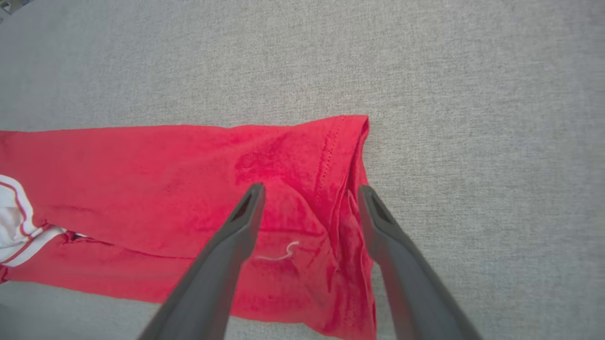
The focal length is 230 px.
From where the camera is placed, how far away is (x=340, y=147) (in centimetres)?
13.8

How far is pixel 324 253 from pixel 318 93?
0.11 metres

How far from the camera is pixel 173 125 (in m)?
0.19

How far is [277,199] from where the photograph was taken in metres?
0.15

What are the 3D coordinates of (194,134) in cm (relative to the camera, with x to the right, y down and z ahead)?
(-8.3, -2.7, 18.0)

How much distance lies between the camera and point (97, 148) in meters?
0.20

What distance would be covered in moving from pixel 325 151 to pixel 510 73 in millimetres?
120

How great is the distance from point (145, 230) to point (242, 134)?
0.11 meters

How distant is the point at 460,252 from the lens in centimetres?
13.2

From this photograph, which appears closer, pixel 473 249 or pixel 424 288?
pixel 424 288

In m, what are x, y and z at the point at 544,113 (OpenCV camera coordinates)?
(0.140, -0.032, 0.127)

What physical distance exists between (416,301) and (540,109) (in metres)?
0.14

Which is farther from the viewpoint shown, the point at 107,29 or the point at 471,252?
the point at 107,29

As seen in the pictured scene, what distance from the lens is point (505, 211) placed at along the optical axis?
12.7 cm

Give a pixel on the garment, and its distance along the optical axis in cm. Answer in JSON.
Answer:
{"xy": [189, 179], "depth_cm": 17.2}

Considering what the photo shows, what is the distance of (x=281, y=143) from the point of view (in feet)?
0.49

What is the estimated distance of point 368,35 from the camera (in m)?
0.16
